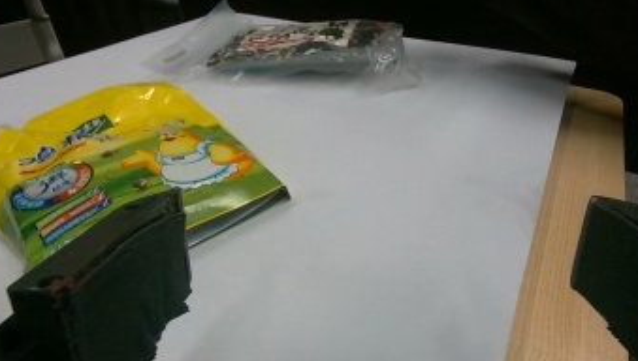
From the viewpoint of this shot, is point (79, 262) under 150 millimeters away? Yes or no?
Yes.
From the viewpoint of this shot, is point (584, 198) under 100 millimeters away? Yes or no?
No.
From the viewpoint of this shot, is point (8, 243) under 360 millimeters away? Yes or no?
Yes.
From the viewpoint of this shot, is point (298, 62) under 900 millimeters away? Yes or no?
Yes.
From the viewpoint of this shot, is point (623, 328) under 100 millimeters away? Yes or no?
Yes.
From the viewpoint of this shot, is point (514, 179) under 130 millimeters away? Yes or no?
No.
